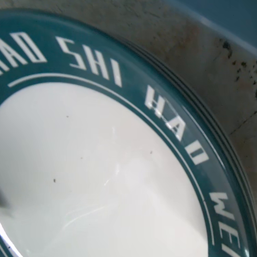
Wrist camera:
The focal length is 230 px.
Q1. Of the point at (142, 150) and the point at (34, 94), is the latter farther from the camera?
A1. Yes.

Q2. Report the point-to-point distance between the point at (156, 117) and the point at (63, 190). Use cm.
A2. 8 cm.

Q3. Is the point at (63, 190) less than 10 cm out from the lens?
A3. No.

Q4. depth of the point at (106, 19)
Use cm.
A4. 13 cm.

